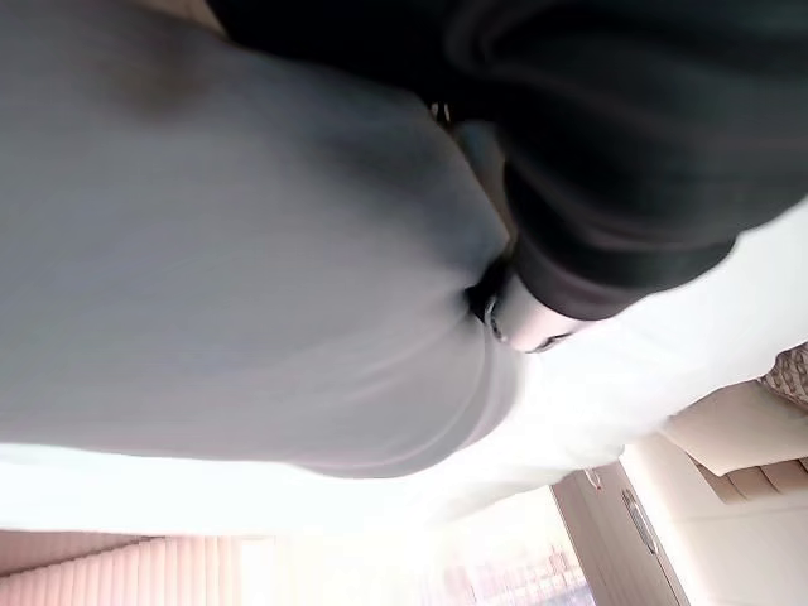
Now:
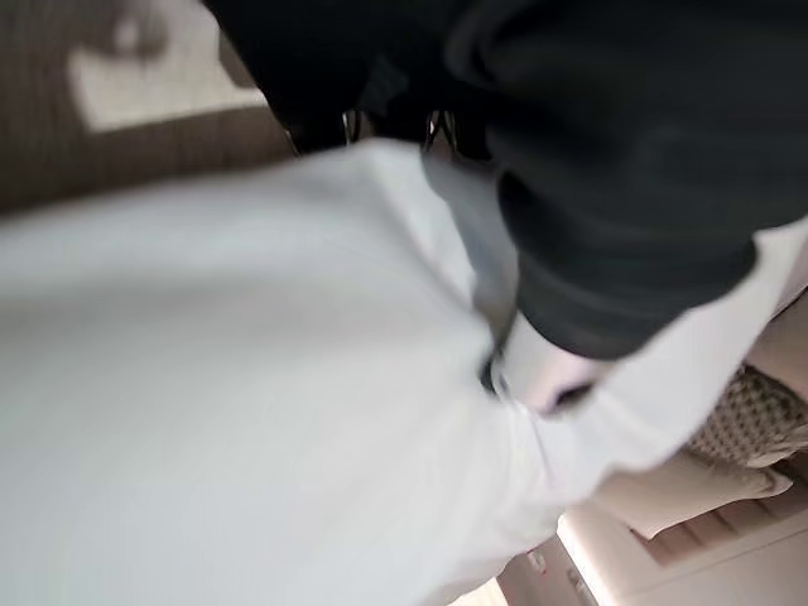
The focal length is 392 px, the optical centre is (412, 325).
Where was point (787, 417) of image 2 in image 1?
out of view
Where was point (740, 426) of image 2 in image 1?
out of view
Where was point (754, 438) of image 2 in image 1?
out of view
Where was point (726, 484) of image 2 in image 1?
out of view
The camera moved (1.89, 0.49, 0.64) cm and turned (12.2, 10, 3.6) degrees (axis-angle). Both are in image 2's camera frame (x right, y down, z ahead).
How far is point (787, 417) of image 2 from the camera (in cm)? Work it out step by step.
In image 1: out of view, so can't triangulate
Depth ≈ 75.6 cm
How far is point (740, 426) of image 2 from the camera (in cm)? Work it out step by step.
In image 1: out of view, so can't triangulate
Depth ≈ 78.8 cm
